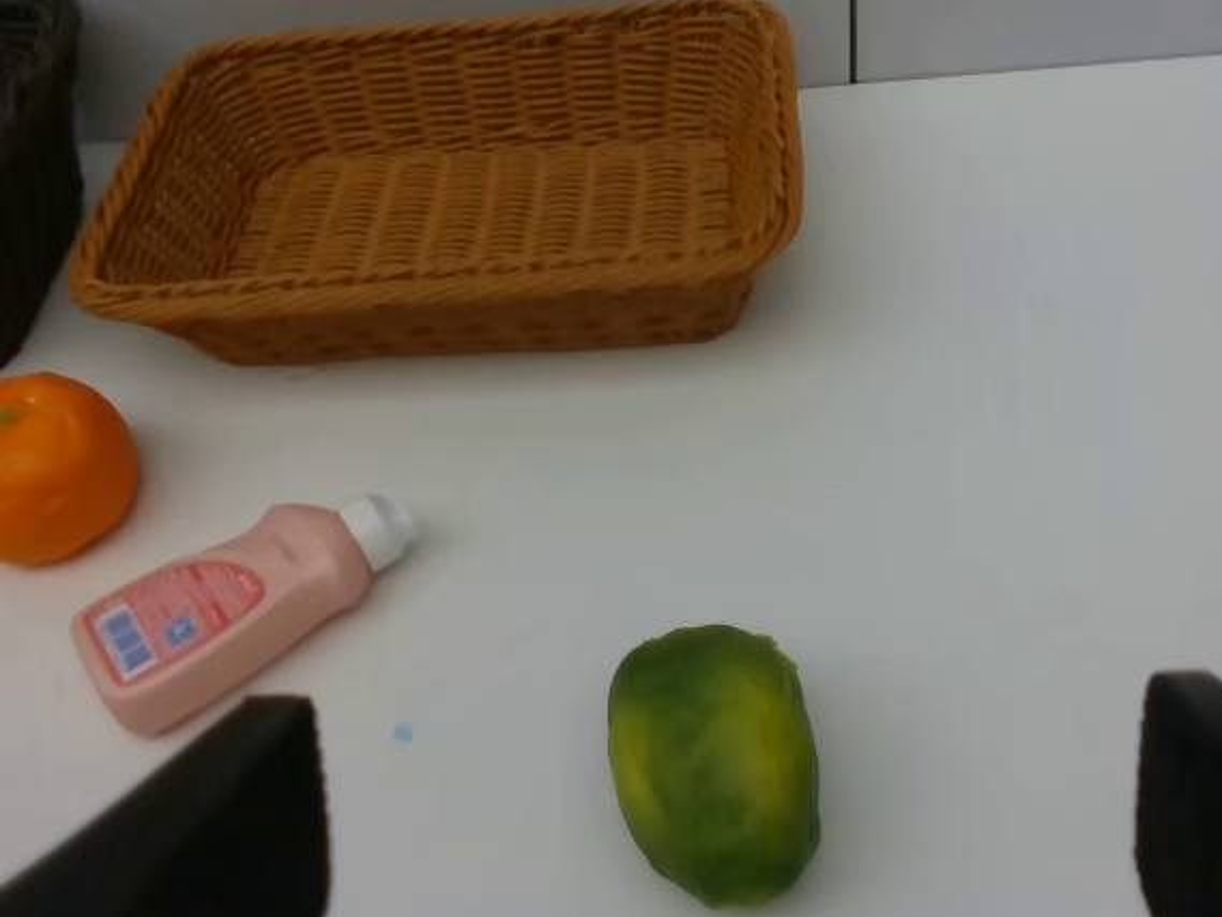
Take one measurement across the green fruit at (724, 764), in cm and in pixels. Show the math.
Physical span ≈ 5.8 cm
Endpoints: (614, 787), (815, 747)
Span in pixels = sqrt((815 - 614)^2 + (787 - 747)^2) = 205 px
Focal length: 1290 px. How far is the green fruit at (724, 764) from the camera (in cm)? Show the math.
Distance = focal length * physical span / span in pixels = 1290 * 5.8 / 205 = 36.5 cm
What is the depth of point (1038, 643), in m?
0.437
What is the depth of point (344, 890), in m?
0.402
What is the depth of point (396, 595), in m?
0.480
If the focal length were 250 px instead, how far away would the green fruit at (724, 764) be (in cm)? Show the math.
Distance = focal length * physical span / span in pixels = 250 * 5.8 / 205 = 7.1 cm
